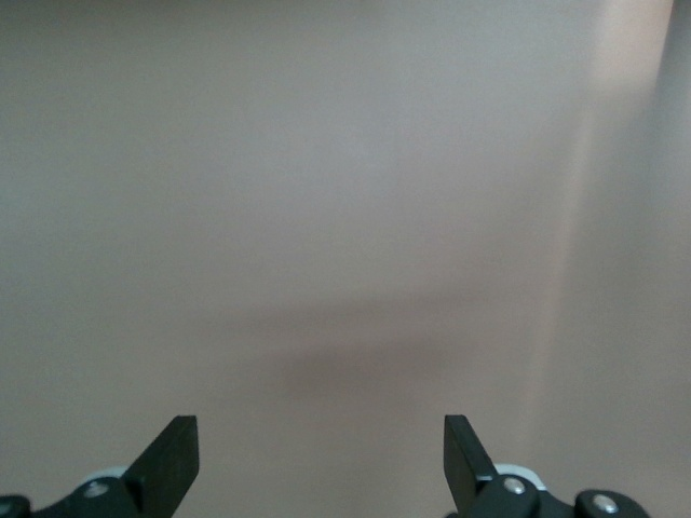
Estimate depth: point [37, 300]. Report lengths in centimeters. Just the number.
59.1

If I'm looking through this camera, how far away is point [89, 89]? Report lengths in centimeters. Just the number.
56.3

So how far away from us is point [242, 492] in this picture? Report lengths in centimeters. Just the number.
61.8

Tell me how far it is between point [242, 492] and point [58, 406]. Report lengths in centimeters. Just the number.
29.7

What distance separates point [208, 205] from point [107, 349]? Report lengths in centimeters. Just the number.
25.6

